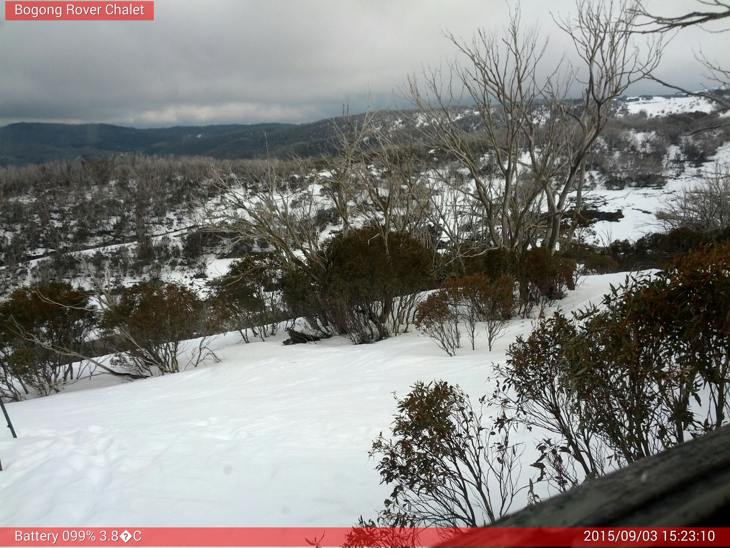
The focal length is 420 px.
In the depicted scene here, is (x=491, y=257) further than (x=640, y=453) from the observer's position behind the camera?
Yes

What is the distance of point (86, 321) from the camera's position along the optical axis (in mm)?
10992

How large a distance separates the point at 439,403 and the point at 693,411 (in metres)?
2.42

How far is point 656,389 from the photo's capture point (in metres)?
3.09

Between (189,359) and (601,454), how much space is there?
9549mm

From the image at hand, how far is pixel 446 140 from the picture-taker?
1067cm

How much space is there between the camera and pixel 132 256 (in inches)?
1630

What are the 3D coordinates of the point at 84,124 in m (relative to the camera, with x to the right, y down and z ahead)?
(-50.19, -26.67, 75.12)

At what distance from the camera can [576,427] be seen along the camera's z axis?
3445mm

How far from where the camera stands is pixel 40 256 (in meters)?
41.9

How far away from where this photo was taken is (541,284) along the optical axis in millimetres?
10633

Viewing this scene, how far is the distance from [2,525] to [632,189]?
53127 mm

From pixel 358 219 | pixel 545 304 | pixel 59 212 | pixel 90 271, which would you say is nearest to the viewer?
pixel 90 271

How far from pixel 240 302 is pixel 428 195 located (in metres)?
6.78

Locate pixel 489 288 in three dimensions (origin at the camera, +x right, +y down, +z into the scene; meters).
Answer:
(2.48, 0.28, 8.37)

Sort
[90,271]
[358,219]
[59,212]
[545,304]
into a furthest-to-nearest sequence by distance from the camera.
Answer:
1. [59,212]
2. [358,219]
3. [545,304]
4. [90,271]

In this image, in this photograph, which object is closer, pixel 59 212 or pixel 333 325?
pixel 333 325

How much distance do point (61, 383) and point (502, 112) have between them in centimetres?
1279

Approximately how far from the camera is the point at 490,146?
40.6 feet

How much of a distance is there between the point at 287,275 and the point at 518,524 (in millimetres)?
11430

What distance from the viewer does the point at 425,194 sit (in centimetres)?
1483

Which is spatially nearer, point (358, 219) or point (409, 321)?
point (409, 321)

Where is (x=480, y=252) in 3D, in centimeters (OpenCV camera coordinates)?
(375, -71, 1358)
